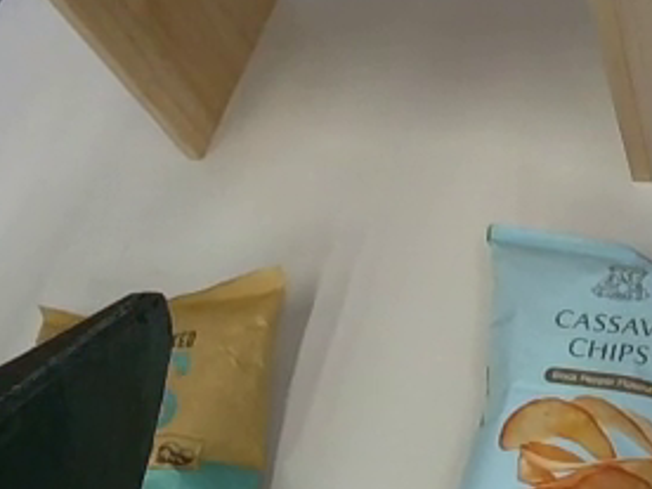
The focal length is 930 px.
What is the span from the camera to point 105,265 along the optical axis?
2.607 ft

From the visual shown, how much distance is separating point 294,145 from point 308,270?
12.6 centimetres

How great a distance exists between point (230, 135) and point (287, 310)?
0.196m

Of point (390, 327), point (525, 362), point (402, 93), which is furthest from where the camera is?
point (402, 93)

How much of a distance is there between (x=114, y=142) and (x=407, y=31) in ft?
0.944

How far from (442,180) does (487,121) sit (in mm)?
61

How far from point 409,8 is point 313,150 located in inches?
6.39

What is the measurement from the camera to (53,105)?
0.938m

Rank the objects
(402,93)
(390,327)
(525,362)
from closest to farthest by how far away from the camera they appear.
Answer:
(525,362) < (390,327) < (402,93)

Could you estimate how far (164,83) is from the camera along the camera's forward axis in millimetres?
762

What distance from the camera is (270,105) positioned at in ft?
2.678

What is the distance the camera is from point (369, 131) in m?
0.753

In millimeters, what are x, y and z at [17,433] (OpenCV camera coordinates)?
(-32, 20, 103)

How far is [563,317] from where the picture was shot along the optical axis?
0.511 meters

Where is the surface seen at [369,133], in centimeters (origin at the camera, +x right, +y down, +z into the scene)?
(3.7, -9.1, 75.1)

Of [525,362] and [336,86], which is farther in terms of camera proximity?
[336,86]

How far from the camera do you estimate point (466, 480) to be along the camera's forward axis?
0.499 metres

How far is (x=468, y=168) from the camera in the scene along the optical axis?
69.3 cm

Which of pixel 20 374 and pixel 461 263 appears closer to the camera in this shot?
pixel 20 374

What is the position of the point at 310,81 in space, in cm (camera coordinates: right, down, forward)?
(-1.2, -14.3, 81.0)

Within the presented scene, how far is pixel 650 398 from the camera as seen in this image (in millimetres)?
471

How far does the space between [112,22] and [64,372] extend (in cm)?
62.8
